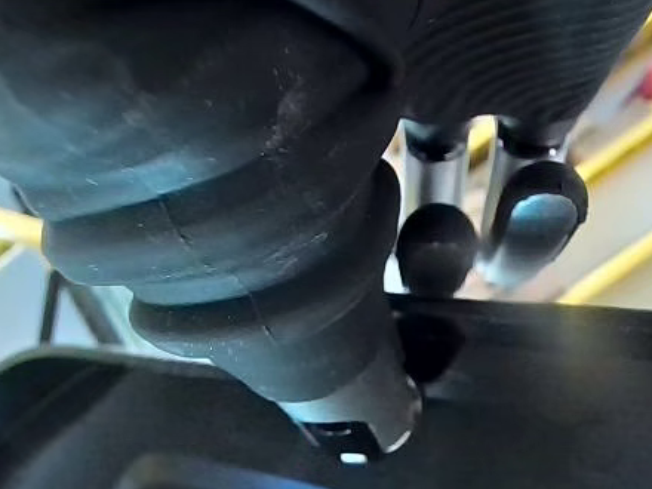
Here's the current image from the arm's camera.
**Question:** From the camera, how far is the spot at (67, 428)? Answer in cm. Return JSON.
**Answer:** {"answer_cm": 16.9}

**Question:** From the camera, how far is the spot at (294, 369)? Answer in cm. Return JSON.
**Answer:** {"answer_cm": 6.5}

**Question:** From the camera, how far is the spot at (418, 104)? Answer in cm. Return JSON.
**Answer:** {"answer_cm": 8.5}

**Question:** From the camera, how far is the spot at (147, 144)? Answer in cm. Return JSON.
**Answer:** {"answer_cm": 5.1}

**Question:** From the camera, how far is the spot at (454, 33)? Answer in cm. Return JSON.
**Answer:** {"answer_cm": 6.7}

